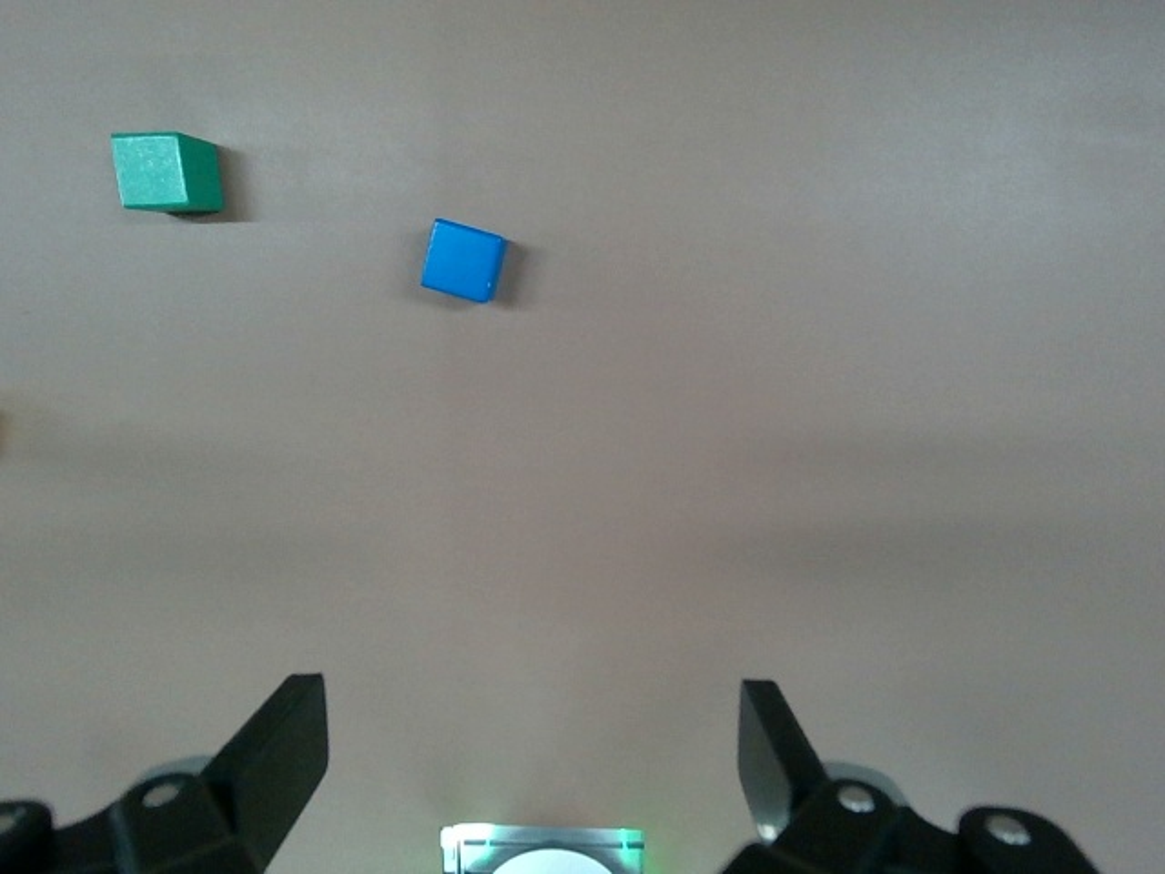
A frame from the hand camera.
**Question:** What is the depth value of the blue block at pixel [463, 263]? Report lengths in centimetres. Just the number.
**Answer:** 50.6

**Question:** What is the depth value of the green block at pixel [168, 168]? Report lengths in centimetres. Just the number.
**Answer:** 49.5

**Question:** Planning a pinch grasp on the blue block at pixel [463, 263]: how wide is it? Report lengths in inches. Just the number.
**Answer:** 2.1

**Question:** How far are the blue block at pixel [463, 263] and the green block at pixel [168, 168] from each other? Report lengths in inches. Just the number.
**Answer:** 8.6

